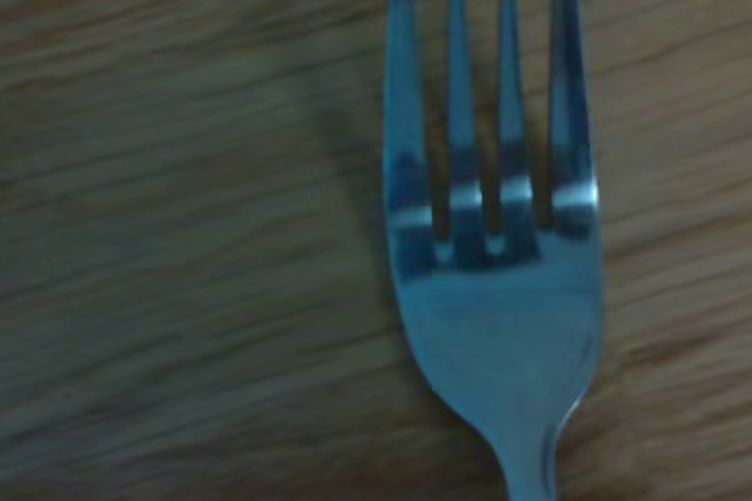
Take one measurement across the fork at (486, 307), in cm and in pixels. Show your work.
True size ≈ 2.5 cm
Edges: (401, 314), (601, 299)
Size in the image = √((601 - 401)² + (314 - 299)²) = 201 px
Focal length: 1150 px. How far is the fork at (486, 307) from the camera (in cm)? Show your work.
Depth = focal length · true size / size in the image = 1150 · 2.5 / 201 = 14.3 cm
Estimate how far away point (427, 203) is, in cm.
15.1
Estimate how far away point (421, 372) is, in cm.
15.1
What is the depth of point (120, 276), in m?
0.15
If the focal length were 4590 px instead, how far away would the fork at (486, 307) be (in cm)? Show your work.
Depth = focal length · true size / size in the image = 4590 · 2.5 / 201 = 57.1 cm
